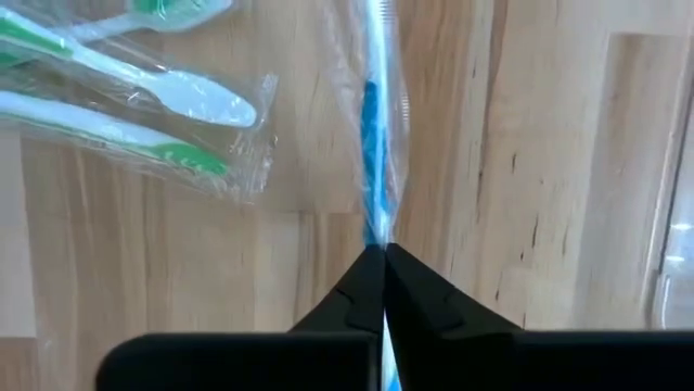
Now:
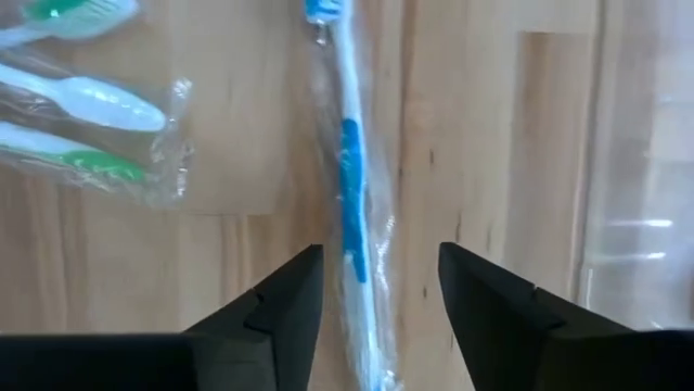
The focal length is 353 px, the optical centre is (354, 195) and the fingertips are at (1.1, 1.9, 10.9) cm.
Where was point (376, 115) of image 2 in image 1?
[461, 116]
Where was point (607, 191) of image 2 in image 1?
[693, 199]
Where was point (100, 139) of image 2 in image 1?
[190, 133]
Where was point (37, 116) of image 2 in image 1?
[131, 108]
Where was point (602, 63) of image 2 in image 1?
out of view
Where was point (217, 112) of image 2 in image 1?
[302, 108]
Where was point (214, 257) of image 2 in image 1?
[290, 255]
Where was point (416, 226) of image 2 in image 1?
[493, 228]
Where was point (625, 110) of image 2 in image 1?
out of view
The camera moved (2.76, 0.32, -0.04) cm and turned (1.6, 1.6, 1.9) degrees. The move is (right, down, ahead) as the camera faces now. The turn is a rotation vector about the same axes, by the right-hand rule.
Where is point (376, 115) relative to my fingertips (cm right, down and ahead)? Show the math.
Match in image 1: (461, 116)
Lens distortion: small
Corrected for the turn = (461, 116) rotated by (-1.6, -1.6, -1.9) degrees = (447, 124)
Disparity in x = 447 − 376 = 71 px
Pixels from centre = 447 − 354 = 93 px
Depth = (focal length × move right − pixels from centre × move ahead) ÷ disparity = (353 × 2.76 − 93 × (-0.04)) ÷ 71 = (974.28 − (-3.72)) ÷ 71 = 978 ÷ 71 = 13.8 cm
Right of the camera = (x − centre x) × depth ÷ focal length = (376 − 354) × 13.8 ÷ 353 = 0.9 cm
Down from the camera = (y − centre y) × depth ÷ focal length = (115 − 195) × 13.8 ÷ 353 = -3.1 cm
From the fingertips = (right, down, depth) − fingertips = (0.9, -3.1, 13.8) − (1.1, 1.9, 10.9) = (-0.2, -5.0, 2.9) cm
Between the fingers? no
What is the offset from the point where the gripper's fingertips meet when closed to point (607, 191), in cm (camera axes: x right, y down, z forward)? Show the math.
Match in image 1: (693, 199)
Lens distortion: small
Corrected for the turn = (693, 199) rotated by (-1.6, -1.6, -1.9) degrees = (675, 198)
Disparity in x = 675 − 607 = 68 px
Pixels from centre = 675 − 354 = 321 px
Depth = (focal length × move right − pixels from centre × move ahead) ÷ disparity = (353 × 2.76 − 321 × (-0.04)) ÷ 68 = (974.28 − (-12.84)) ÷ 68 = 987.12 ÷ 68 = 14.5 cm
Right of the camera = (x − centre x) × depth ÷ focal length = (607 − 354) × 14.5 ÷ 353 = 10.4 cm
Down from the camera = (y − centre y) × depth ÷ focal length = (191 − 195) × 14.5 ÷ 353 = -0.2 cm
From the fingertips = (right, down, depth) − fingertips = (10.4, -0.2, 14.5) − (1.1, 1.9, 10.9) = (9.3, -2.1, 3.6) cm
Between the fingers? no
